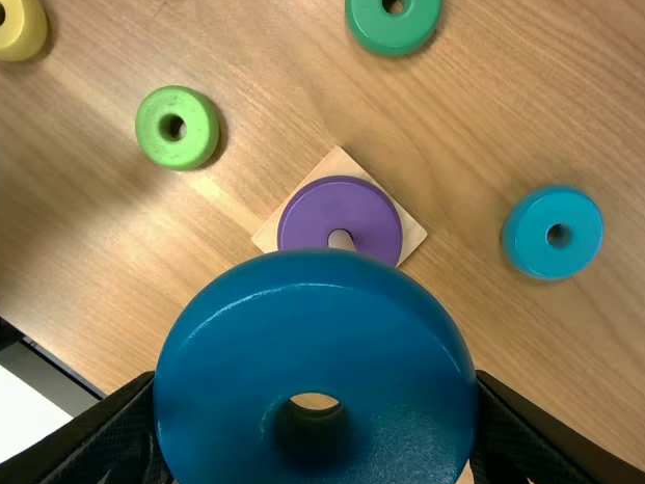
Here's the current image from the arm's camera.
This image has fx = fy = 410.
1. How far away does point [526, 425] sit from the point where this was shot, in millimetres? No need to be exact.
66 millimetres.
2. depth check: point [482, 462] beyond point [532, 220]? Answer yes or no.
No.
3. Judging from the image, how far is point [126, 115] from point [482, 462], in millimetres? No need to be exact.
288 millimetres.
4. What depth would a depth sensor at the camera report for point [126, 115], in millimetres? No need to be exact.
271 millimetres.
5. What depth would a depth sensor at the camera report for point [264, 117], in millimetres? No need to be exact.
271 millimetres.
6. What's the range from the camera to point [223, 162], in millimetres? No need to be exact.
276 millimetres.
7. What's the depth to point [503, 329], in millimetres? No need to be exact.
296 millimetres.
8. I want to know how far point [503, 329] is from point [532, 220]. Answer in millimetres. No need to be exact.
85 millimetres.
